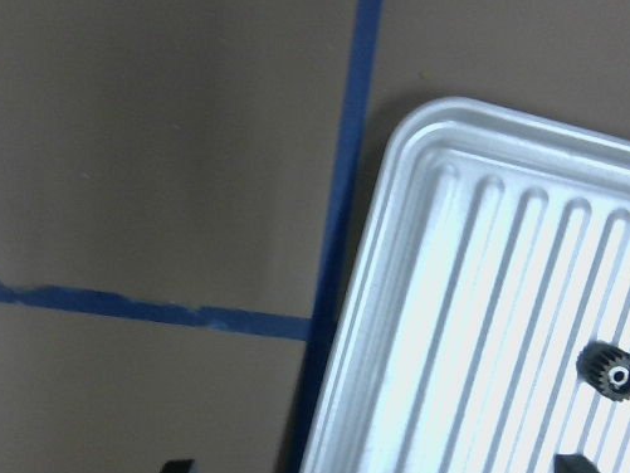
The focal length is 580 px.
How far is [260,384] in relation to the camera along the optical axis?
25.3 centimetres

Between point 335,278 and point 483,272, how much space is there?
0.065 metres

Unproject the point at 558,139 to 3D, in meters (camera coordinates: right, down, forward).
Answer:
(0.103, -0.041, 0.244)

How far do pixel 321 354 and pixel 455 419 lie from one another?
0.223 ft

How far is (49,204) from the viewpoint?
0.240 meters

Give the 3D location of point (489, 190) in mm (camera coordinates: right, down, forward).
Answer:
(75, -20, 247)

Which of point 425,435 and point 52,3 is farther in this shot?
point 425,435

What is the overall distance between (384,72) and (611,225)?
0.120 m

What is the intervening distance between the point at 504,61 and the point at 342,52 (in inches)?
2.69

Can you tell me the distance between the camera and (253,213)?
245 millimetres

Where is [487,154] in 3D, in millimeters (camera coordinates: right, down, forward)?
(73, -35, 245)

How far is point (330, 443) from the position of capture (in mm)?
254

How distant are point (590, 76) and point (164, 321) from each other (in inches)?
8.25

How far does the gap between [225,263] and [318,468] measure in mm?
99

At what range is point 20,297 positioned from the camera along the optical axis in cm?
24.4

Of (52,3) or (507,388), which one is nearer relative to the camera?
(52,3)

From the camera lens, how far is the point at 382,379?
0.254 meters

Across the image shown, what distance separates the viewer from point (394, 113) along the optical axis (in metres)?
0.244

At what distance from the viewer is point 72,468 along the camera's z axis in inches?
9.95

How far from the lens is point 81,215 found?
0.792ft
